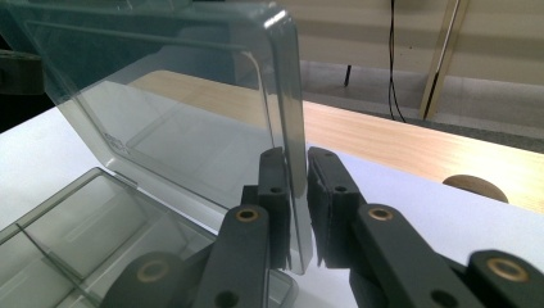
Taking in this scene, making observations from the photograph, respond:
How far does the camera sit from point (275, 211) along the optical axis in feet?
0.245

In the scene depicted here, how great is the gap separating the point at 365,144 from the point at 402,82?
1.583 metres

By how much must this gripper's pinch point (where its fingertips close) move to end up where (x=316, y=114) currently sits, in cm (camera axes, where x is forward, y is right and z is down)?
(25.6, 5.0, -5.7)

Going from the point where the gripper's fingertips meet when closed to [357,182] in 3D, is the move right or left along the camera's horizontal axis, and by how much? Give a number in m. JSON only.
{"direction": "right", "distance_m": 0.066}

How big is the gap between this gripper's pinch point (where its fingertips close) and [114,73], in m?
0.119

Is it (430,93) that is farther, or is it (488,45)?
(430,93)

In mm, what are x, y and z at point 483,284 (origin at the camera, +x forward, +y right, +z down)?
(51, 39, 24)

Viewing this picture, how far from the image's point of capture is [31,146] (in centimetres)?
34.5

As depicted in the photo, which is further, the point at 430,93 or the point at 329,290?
the point at 430,93

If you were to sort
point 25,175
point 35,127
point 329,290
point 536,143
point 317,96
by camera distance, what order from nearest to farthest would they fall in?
1. point 329,290
2. point 25,175
3. point 35,127
4. point 536,143
5. point 317,96

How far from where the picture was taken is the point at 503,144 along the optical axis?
1231 mm

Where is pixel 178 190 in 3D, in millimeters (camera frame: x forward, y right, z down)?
(209, -69, 28)

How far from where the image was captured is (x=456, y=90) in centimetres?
156.9

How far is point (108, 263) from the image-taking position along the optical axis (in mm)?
212

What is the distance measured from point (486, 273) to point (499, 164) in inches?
11.13

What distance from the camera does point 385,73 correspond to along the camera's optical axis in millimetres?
1782

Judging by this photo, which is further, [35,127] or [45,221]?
[35,127]

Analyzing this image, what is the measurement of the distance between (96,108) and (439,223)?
26.2 cm

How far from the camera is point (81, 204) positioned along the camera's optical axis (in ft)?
0.724

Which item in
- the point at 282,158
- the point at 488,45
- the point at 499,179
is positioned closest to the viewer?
the point at 282,158

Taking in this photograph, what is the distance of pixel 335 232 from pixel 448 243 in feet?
0.535

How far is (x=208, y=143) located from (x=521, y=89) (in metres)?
1.979

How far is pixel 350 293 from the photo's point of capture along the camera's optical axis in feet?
0.576

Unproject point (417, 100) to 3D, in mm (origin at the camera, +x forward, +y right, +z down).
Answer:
(1531, 806, -289)

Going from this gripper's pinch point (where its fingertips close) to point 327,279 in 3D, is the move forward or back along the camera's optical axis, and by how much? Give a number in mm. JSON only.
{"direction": "forward", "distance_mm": 71}

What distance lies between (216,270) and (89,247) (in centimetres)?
19.2

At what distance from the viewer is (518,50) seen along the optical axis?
3.386 ft
